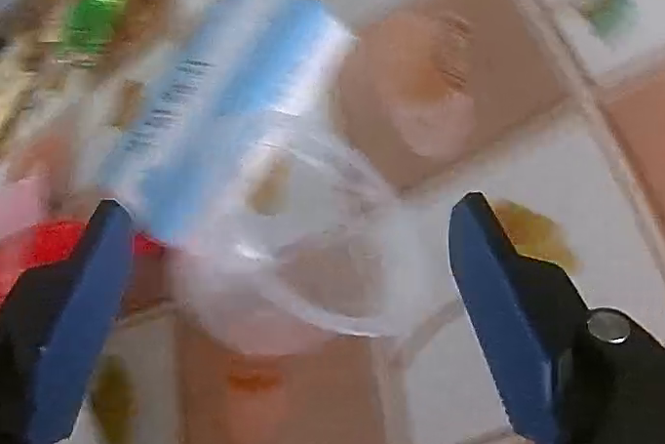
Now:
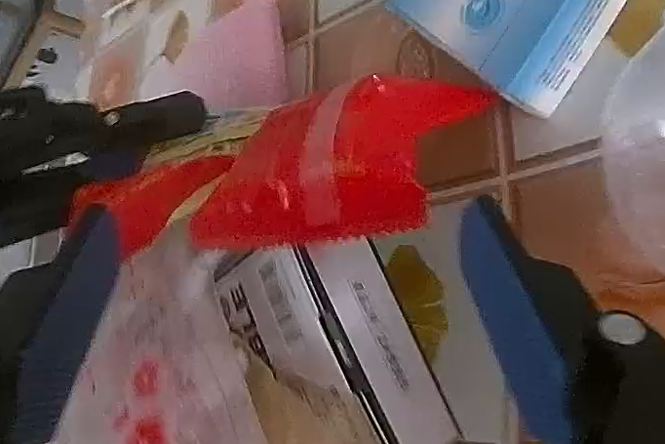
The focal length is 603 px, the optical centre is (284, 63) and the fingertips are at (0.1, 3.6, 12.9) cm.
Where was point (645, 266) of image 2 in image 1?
[256, 357]
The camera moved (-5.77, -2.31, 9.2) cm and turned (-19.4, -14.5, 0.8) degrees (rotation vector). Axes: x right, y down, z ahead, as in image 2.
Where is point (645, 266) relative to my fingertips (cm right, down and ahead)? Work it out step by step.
Same point in image 1: (256, 357)
Lens distortion: too large to triangulate
Depth by eye ≈ 14.9 cm
Right of the camera ≈ 10.8 cm
Down from the camera ≈ 6.1 cm
Offset = (right, down, depth) − fingertips = (10.8, 6.1, 14.9) − (0.1, 3.6, 12.9) = (10.7, 2.5, 2.0) cm
If I closed now, would that point be between the fingertips? no
